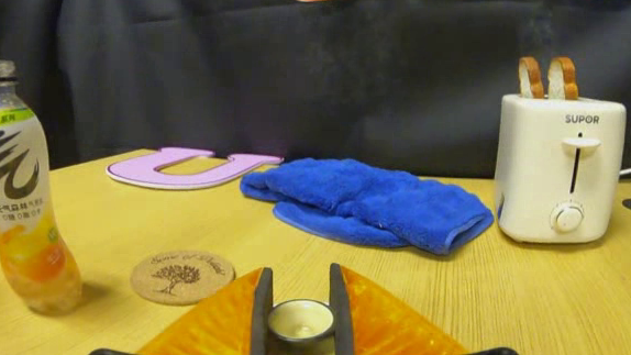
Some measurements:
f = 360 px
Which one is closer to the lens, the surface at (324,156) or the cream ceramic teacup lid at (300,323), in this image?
The cream ceramic teacup lid at (300,323).
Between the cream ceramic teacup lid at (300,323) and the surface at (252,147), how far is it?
0.666 metres.
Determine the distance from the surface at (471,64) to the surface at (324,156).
0.350 metres.
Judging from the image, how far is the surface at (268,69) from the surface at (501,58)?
0.452 metres.
